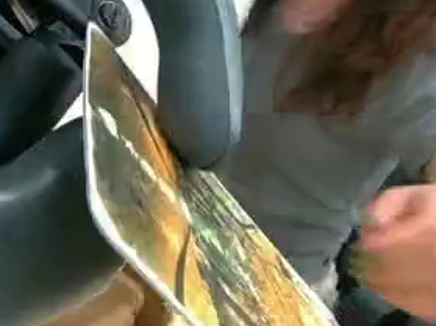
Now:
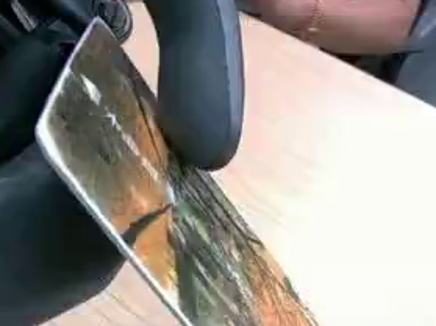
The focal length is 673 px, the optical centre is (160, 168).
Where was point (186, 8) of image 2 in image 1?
on the gripper
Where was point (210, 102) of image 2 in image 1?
moved
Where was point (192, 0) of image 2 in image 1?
on the gripper
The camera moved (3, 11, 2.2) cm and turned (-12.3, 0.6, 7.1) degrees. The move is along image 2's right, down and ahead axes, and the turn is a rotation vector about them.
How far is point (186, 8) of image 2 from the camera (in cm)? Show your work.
Match in image 1: it moves with the camera, so can't triangulate
Depth by eye ≈ 13.1 cm
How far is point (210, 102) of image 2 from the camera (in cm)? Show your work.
Match in image 1: it moved, so can't triangulate
Depth by eye ≈ 12.8 cm
